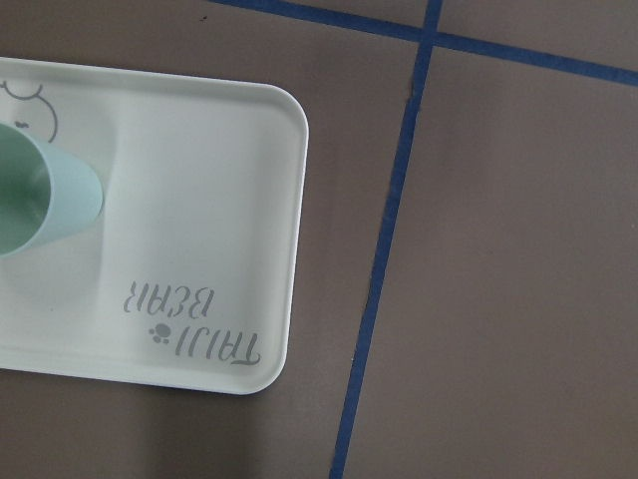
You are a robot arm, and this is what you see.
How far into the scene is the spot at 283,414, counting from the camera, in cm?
34.8 centimetres

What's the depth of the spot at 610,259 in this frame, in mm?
340 millimetres

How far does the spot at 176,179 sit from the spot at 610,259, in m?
0.324 metres

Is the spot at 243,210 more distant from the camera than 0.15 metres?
yes

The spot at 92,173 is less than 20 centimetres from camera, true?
no

